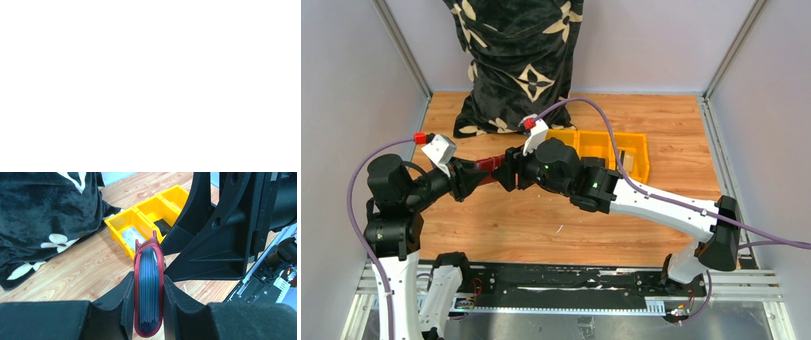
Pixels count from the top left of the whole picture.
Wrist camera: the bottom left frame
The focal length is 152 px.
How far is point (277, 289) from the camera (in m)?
0.52
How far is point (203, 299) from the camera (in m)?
0.48
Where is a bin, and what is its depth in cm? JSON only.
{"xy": [120, 228], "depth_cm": 58.3}
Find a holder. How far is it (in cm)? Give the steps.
Location: (148, 277)
Edge pixels: (134, 283), (163, 283)
Apparent span = 163 - 134 = 29 px
True span ≈ 2.4 cm
Distance = focal length × true span / apparent span = 152 × 2.4 / 29 = 12.6 cm
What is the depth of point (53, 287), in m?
0.46
